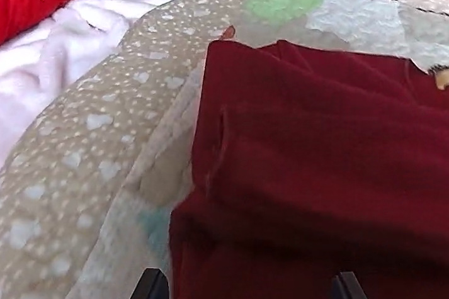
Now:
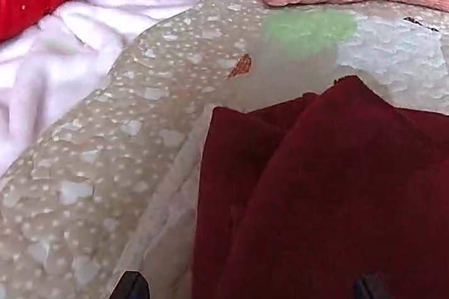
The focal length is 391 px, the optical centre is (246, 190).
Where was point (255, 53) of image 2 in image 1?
[239, 24]
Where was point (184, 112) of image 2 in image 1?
[183, 65]
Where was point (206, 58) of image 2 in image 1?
[198, 30]
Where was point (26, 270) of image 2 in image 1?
[61, 174]
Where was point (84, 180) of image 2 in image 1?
[105, 113]
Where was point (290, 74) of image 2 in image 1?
[267, 37]
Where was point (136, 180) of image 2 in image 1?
[147, 111]
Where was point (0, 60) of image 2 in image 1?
[23, 44]
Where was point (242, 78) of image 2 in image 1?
hidden
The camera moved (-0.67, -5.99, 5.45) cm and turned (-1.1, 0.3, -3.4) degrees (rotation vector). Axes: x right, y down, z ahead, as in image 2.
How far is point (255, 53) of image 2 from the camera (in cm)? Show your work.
Same point in image 1: (239, 24)
Lens distortion: too large to triangulate
Depth ≈ 30.6 cm
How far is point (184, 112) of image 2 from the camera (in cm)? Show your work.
Same point in image 1: (183, 65)
Lens distortion: too large to triangulate
Depth ≈ 25.1 cm
